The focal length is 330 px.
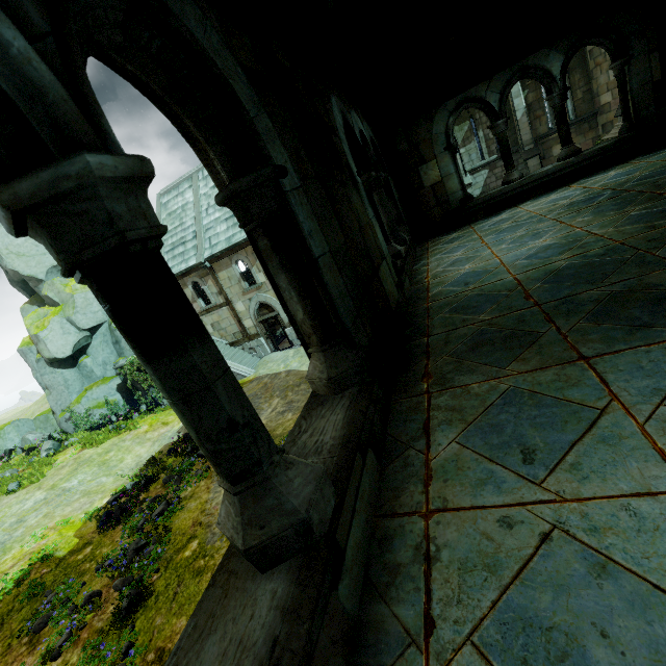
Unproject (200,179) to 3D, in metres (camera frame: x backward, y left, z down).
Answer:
(-23.02, 9.17, -10.61)

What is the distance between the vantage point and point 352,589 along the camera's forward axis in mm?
1175

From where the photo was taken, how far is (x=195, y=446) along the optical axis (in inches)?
576

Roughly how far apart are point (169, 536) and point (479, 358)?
11669 millimetres

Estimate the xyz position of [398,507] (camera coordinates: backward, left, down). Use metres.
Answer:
(-1.48, -0.29, 0.77)

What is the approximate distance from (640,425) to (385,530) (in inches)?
44.0

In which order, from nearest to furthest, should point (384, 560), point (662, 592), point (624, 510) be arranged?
point (662, 592) → point (624, 510) → point (384, 560)

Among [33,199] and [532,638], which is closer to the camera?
[33,199]

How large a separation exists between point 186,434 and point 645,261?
1698 centimetres

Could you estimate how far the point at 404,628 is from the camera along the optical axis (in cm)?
106

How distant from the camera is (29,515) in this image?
14.5 m

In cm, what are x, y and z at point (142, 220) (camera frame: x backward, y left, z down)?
(-84, 48, -28)

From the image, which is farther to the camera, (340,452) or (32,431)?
(32,431)

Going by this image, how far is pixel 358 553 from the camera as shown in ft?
4.22

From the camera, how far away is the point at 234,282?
857 inches

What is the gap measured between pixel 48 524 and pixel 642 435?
61.9ft

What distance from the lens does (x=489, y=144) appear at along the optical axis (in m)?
19.2

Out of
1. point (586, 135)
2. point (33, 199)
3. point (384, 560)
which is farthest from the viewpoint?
point (586, 135)

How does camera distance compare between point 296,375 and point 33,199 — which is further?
point 296,375

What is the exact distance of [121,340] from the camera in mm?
25859

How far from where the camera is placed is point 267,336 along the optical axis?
22.8 meters

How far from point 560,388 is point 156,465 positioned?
16.9 meters

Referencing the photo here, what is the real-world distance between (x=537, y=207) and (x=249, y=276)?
29343mm
